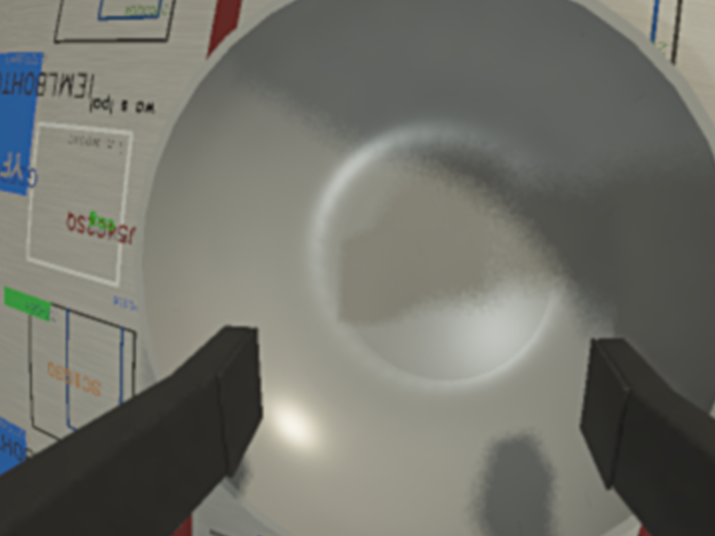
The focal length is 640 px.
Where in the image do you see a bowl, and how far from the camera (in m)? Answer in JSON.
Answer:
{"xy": [442, 257], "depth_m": 0.177}

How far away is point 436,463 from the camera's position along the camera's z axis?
0.578ft

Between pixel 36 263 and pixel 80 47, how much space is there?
88 millimetres

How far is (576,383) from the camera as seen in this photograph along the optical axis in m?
0.16

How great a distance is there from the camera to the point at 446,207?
0.17 metres

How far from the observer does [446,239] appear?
0.18 metres

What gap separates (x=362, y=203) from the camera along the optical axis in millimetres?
184

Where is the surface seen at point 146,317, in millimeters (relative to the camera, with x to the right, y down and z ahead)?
(-59, 13, 172)

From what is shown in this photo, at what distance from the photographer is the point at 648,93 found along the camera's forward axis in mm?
128

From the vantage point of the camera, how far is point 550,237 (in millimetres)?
165

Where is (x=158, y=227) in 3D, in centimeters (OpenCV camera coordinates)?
(-5.6, -1.1, 17.3)

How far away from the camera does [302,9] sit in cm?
15.0
